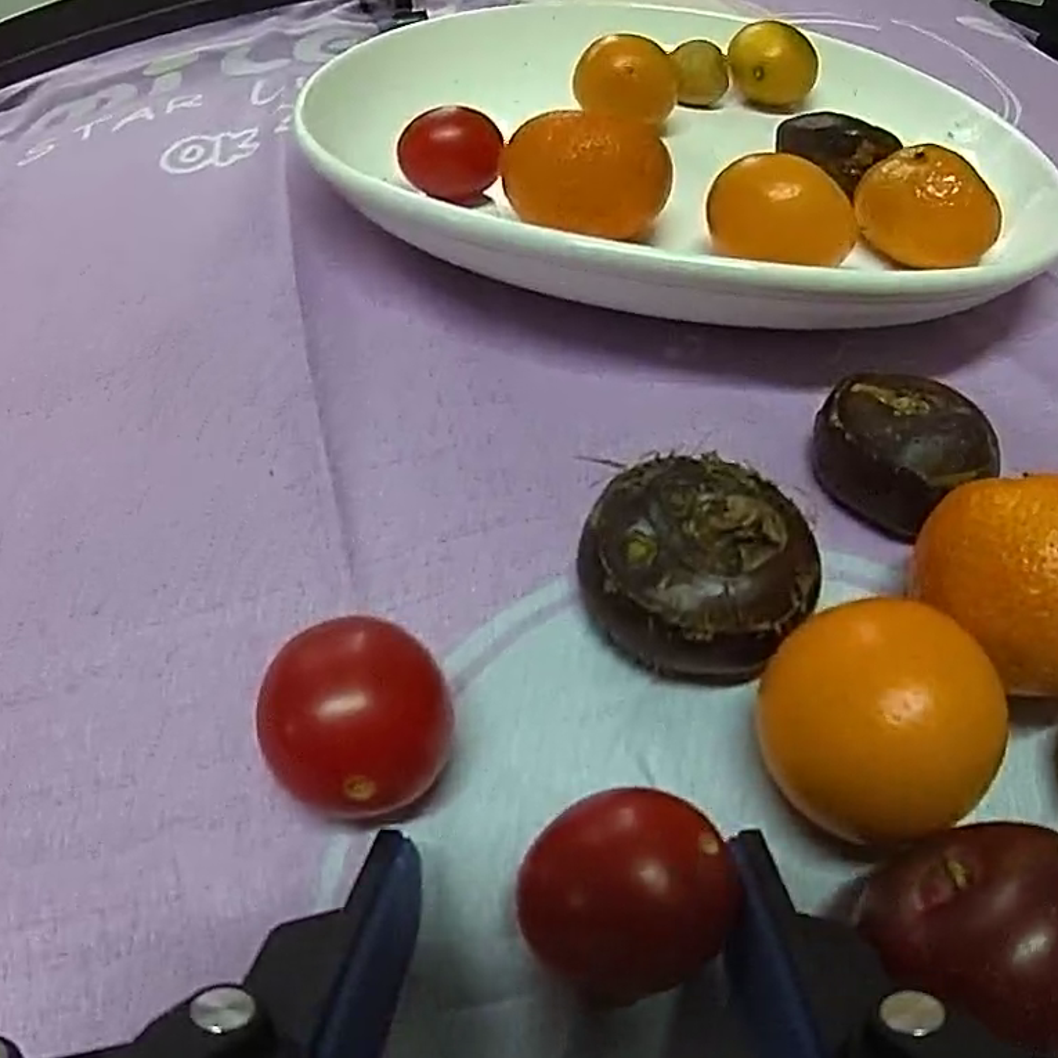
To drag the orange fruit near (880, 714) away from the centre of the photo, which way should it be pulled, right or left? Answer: right
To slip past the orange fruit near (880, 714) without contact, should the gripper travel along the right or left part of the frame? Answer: left
